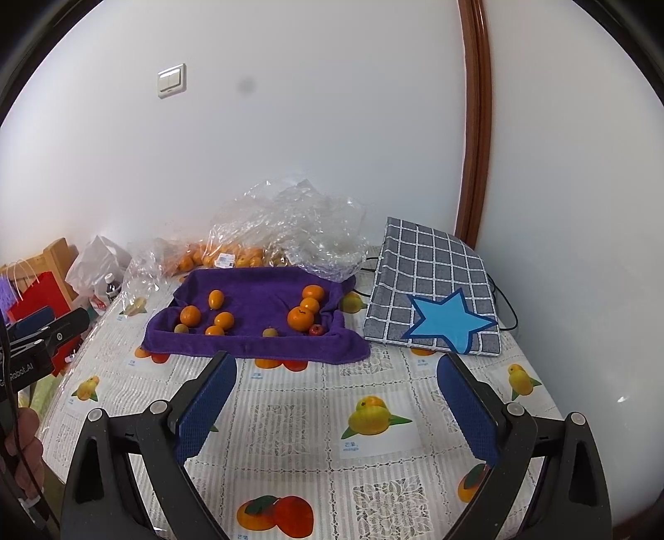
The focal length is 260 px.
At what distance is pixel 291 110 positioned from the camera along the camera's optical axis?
51.0 cm

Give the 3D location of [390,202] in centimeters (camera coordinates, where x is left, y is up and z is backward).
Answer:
(-14.6, 21.7, -65.8)

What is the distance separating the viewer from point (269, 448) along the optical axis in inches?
9.90

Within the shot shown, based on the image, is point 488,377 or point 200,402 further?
point 488,377

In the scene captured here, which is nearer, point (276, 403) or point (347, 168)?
point (276, 403)

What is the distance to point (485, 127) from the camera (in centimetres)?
48.8

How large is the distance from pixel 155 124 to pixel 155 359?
0.609 m

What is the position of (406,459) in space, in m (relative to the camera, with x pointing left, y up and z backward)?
(-0.080, -0.204, -0.237)

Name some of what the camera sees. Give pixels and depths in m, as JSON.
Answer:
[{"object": "oval kumquat", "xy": [216, 298], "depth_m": 0.453}, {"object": "blue star", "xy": [450, 320], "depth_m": 0.406}, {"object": "small red fruit", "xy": [316, 330], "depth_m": 0.401}, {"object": "purple towel", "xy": [258, 290], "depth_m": 0.514}]

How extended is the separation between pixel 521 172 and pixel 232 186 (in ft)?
2.331

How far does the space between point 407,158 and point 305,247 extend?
0.356 meters

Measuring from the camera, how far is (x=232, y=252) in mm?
590

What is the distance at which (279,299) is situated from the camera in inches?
18.81

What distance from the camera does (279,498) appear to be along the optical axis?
0.198 m

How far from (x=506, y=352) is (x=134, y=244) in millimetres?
1042

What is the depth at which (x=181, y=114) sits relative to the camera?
46.9cm

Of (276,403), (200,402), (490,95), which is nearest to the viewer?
(200,402)

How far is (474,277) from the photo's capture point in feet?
1.567
